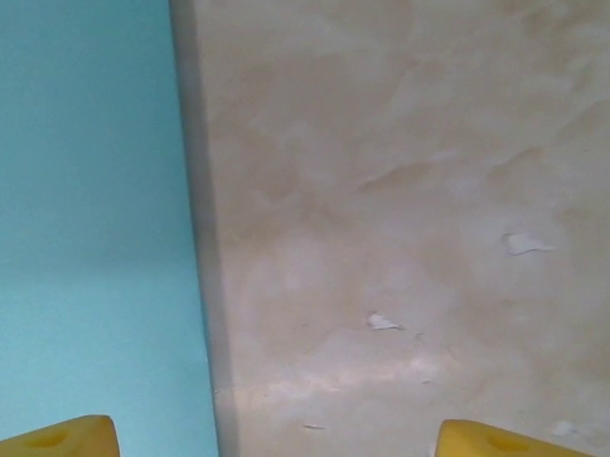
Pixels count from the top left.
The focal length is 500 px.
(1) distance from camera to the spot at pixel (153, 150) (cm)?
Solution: 14.2 centimeters
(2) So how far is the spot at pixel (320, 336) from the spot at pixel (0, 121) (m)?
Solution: 0.113 meters
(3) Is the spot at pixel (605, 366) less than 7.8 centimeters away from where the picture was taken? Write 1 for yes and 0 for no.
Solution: 0
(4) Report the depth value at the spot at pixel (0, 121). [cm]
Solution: 13.4 centimeters
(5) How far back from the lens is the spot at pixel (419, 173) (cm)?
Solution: 15.6 centimeters
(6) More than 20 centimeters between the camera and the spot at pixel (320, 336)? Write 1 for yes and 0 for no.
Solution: 0
